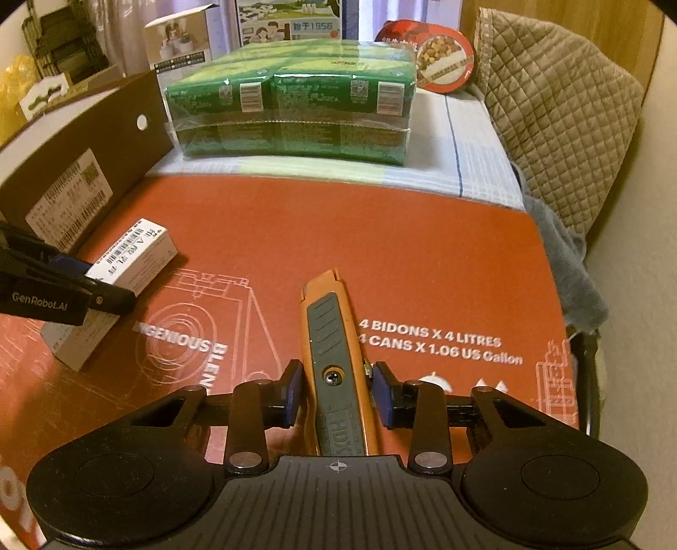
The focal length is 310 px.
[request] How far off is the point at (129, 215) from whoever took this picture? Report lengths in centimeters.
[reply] 27.5 cm
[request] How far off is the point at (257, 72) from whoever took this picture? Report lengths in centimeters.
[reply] 25.2 cm
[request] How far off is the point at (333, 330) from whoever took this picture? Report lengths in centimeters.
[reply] 15.0 cm
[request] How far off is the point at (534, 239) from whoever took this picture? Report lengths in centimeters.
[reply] 24.4 cm
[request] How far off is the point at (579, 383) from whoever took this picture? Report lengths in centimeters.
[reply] 19.2 cm
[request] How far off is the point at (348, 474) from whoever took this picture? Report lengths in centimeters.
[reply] 5.5 cm
